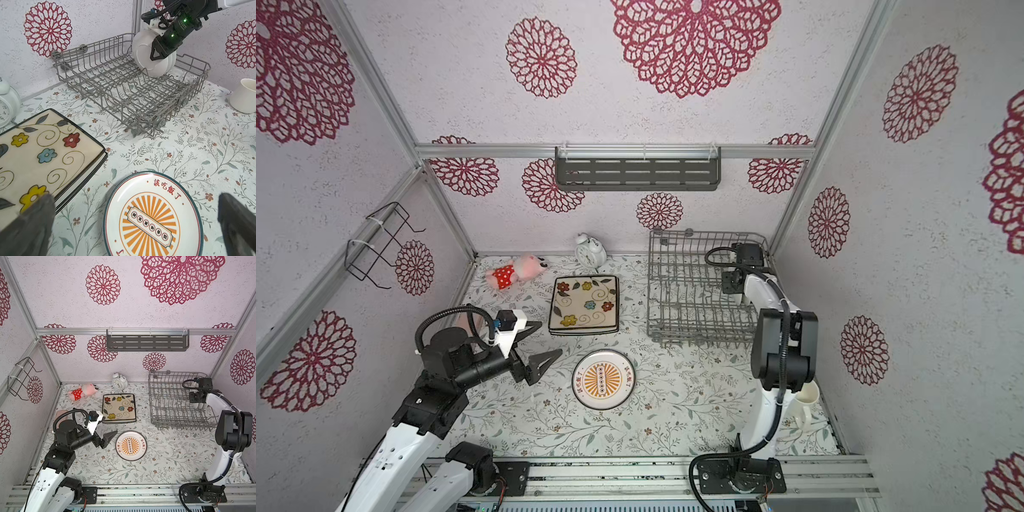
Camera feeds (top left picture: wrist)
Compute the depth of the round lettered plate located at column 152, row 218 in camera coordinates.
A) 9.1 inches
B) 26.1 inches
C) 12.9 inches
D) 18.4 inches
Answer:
C
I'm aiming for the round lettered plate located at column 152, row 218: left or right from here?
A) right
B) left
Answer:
A
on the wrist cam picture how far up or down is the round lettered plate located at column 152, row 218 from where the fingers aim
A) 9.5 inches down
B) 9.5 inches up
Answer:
A
